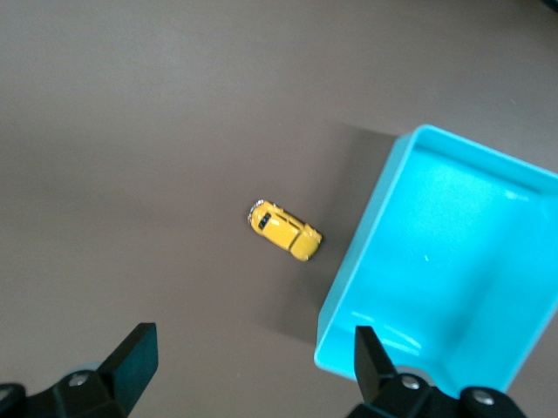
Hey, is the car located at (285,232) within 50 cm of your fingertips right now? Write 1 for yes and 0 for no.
1

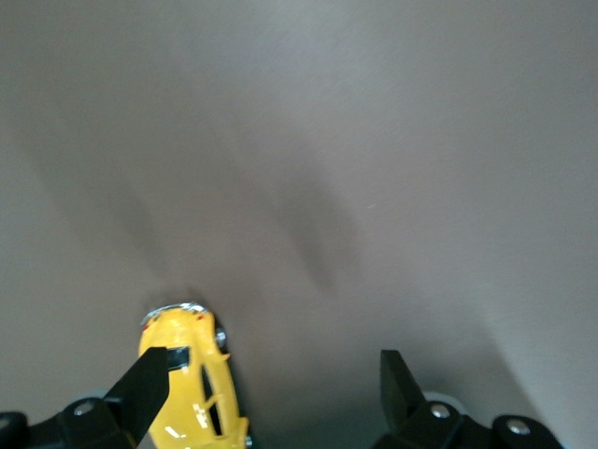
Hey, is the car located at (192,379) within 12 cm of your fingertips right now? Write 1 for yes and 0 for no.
1

